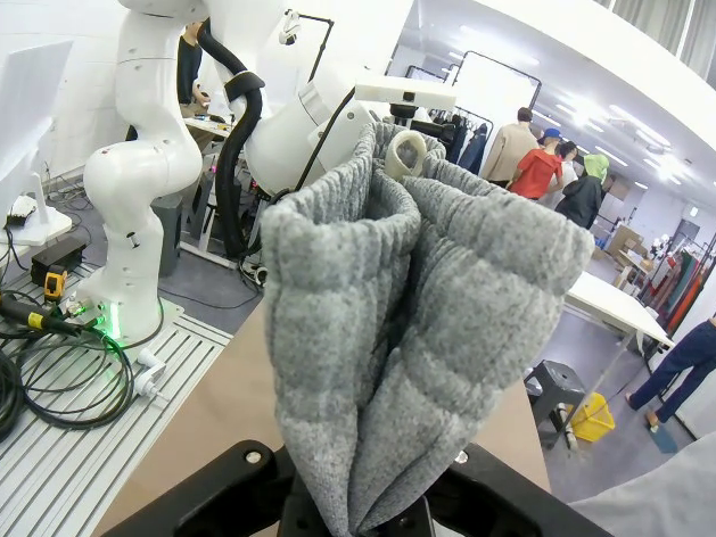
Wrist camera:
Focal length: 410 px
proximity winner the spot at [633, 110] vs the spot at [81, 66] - The spot at [81, 66]
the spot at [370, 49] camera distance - 3.6 meters
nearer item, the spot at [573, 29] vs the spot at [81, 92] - The spot at [81, 92]
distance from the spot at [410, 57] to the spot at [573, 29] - 3.5 meters
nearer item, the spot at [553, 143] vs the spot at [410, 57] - The spot at [553, 143]
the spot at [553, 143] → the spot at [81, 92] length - 4.1 meters
